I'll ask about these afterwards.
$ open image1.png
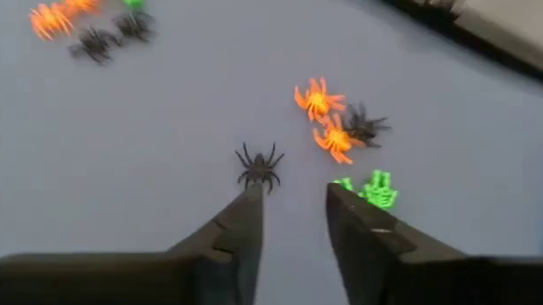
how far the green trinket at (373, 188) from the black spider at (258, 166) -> about 71 mm
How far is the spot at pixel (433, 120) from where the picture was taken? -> about 198 mm
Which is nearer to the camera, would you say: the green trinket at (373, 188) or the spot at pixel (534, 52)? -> the green trinket at (373, 188)
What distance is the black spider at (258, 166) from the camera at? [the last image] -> about 181 mm
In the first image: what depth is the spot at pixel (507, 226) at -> about 172 mm
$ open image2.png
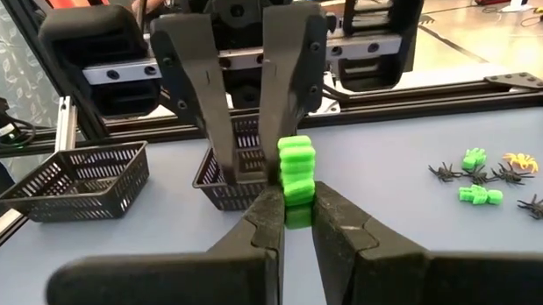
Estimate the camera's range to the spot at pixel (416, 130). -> about 409 mm
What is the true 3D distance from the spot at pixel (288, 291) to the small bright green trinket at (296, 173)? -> about 182 mm
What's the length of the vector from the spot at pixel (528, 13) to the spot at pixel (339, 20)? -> about 4534 mm
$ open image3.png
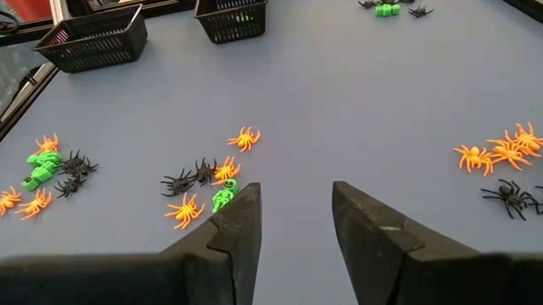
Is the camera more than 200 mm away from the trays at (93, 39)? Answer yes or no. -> yes
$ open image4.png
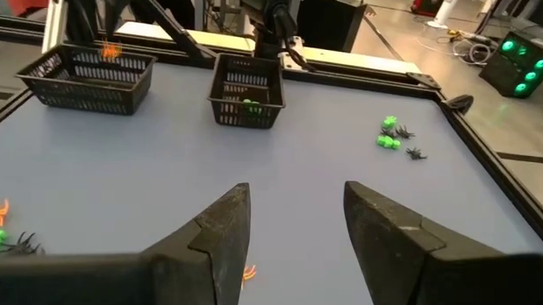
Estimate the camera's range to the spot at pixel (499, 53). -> about 2858 mm
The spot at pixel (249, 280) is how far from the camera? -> about 271 mm
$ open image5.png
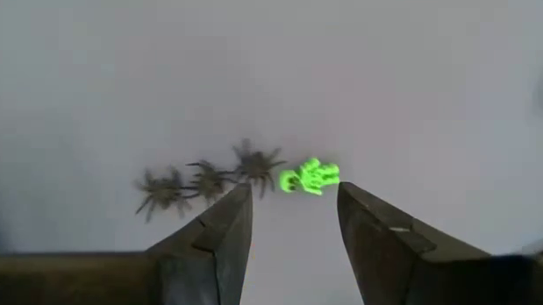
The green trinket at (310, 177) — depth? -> about 165 mm
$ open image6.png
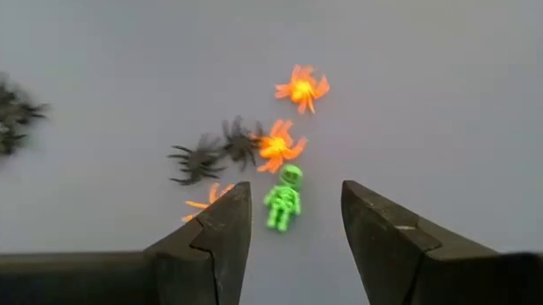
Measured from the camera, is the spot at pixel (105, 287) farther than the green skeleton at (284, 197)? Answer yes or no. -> no
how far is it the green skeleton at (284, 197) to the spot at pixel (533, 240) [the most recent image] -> about 135 mm
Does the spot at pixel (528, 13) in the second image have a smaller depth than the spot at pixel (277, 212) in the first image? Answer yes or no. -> no
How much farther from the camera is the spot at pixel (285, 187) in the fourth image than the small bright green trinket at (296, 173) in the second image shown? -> 265 mm
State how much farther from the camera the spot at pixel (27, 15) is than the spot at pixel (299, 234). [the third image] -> about 1918 mm
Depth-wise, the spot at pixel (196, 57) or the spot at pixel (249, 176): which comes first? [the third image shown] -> the spot at pixel (249, 176)
